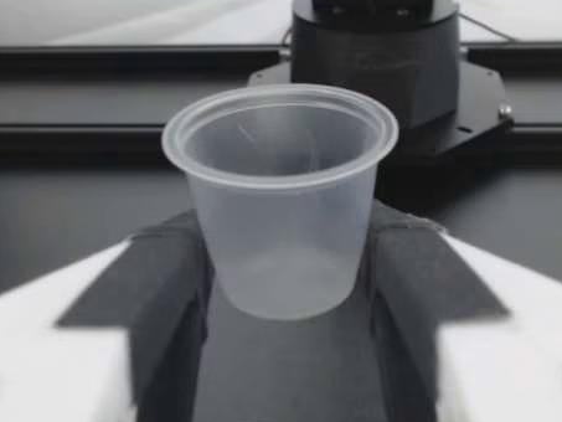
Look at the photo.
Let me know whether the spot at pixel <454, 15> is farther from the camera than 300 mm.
yep

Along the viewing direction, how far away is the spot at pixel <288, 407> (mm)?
358

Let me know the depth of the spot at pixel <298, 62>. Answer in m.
0.559

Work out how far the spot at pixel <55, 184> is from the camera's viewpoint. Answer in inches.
21.6

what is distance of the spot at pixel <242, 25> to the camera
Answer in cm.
92.2

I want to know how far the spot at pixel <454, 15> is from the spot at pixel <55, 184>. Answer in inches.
11.8

